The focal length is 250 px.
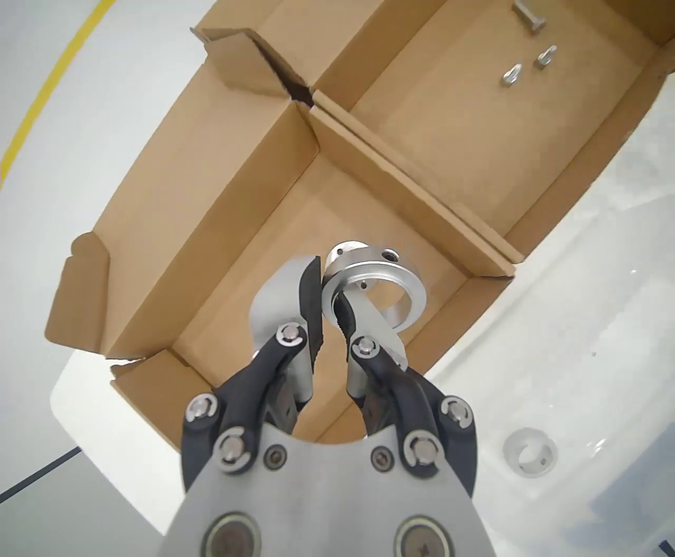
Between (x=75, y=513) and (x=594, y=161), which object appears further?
(x=75, y=513)

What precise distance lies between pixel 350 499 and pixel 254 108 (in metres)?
0.273

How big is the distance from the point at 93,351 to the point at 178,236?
0.492 feet

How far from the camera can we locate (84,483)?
48.9 cm

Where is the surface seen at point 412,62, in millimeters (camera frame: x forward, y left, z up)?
(248, -86, 227)

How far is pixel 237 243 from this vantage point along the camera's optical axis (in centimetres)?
27.1

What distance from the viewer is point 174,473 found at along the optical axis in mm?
306

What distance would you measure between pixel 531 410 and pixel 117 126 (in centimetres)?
163.1

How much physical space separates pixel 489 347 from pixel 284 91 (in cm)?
30.4

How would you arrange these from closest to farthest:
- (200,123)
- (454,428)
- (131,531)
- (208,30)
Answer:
1. (454,428)
2. (208,30)
3. (200,123)
4. (131,531)

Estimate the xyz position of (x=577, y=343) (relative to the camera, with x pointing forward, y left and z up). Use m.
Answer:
(0.239, -0.250, -0.061)

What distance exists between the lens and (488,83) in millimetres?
239

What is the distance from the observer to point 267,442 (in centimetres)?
6.2

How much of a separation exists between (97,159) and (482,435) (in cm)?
163.8

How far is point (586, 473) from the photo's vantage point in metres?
0.243

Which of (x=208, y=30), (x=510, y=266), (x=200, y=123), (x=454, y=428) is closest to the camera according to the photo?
(x=454, y=428)

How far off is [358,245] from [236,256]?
0.137m

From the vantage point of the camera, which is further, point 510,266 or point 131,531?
point 131,531

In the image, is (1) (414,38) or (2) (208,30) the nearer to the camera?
(1) (414,38)

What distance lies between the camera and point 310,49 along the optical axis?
0.208 m

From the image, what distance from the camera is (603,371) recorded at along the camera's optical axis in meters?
0.237

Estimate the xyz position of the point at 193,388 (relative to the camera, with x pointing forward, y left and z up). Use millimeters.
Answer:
(278, 153, -120)

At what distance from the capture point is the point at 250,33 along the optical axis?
183 millimetres
